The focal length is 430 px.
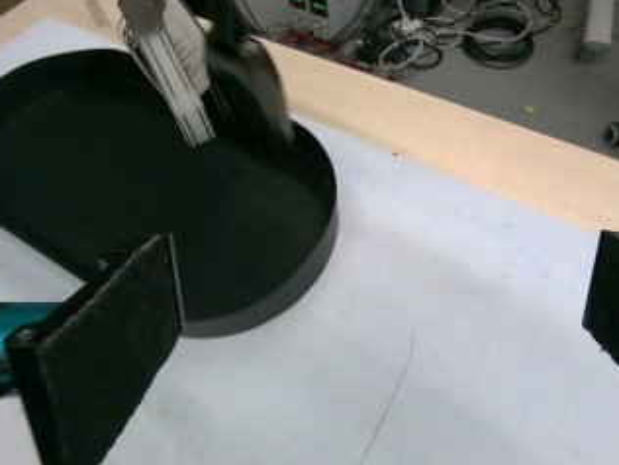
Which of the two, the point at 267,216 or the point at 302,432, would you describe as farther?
the point at 267,216

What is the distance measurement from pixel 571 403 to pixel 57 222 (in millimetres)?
325

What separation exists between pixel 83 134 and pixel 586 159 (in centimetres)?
37.7

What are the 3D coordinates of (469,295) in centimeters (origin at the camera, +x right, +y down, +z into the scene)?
(9.0, 3.5, 23.4)

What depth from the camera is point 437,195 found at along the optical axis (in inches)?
10.66

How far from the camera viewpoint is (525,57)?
1.223 metres

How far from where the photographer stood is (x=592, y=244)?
0.239 metres

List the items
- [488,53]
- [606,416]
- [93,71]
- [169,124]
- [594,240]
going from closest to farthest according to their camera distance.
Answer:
[606,416] → [594,240] → [169,124] → [93,71] → [488,53]

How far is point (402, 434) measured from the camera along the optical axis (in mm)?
204

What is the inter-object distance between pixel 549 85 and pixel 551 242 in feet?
3.761

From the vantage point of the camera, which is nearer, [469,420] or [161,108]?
[469,420]

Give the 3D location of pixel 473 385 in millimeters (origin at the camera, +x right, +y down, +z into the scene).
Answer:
(83, 77, 210)

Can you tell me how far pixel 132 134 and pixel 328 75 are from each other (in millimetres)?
167

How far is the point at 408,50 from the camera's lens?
50.84 inches

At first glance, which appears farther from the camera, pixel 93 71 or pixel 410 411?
pixel 93 71

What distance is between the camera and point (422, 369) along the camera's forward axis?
0.714ft

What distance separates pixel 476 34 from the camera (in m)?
1.287

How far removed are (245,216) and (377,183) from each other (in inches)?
3.50

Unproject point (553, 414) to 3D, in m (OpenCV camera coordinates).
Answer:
(0.118, 0.088, 0.198)

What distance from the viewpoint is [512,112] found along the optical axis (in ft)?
3.706

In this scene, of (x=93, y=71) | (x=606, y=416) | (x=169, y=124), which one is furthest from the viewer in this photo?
(x=93, y=71)

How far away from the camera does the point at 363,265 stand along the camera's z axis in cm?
25.2

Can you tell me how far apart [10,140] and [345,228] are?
0.276 meters
